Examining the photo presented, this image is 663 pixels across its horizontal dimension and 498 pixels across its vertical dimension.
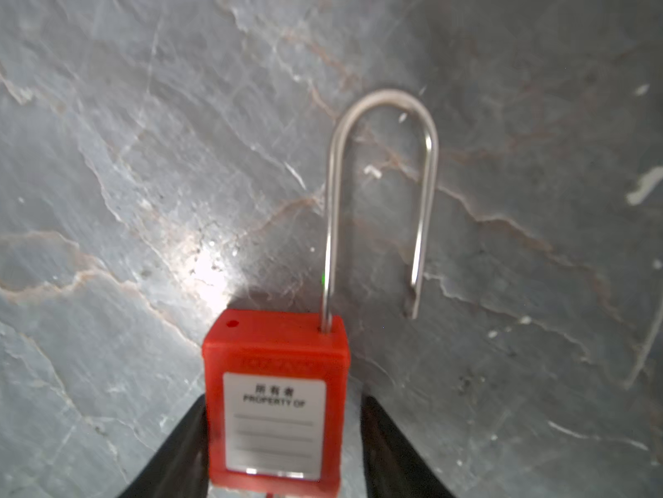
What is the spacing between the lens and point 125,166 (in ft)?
0.245

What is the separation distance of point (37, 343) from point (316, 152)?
11.7 centimetres

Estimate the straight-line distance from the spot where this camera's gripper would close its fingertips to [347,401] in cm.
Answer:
2.2

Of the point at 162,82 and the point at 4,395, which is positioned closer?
the point at 162,82

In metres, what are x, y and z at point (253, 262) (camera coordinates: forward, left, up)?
(0.085, 0.025, -0.004)

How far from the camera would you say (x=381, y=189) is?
0.082 meters

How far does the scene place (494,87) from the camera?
78 mm

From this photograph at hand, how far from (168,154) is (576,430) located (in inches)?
6.03

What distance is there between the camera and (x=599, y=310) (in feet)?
0.312

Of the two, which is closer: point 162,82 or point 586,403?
point 162,82

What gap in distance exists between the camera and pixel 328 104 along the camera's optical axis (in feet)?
0.247

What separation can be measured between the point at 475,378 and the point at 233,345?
79 mm

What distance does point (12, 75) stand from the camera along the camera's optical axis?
0.217 feet

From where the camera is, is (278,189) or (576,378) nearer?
(278,189)

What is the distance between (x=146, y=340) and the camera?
89mm

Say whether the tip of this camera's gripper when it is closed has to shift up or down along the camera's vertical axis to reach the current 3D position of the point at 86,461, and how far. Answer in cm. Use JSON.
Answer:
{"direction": "down", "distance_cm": 3.1}

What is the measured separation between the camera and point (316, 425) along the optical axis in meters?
0.075

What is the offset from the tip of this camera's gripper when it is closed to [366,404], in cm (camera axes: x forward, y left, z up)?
(-0.1, -2.6, 0.4)

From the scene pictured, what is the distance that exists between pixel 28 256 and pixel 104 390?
52mm

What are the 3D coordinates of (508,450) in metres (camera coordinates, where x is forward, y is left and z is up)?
(0.107, -0.059, -0.065)

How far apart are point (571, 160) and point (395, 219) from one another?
0.046 metres

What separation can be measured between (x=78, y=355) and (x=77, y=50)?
0.092m

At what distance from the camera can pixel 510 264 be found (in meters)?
0.090

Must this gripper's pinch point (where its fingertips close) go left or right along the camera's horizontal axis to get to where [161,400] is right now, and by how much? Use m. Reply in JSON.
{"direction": "left", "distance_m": 0.047}

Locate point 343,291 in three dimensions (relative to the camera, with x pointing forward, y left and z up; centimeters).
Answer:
(8.9, -0.3, -1.2)
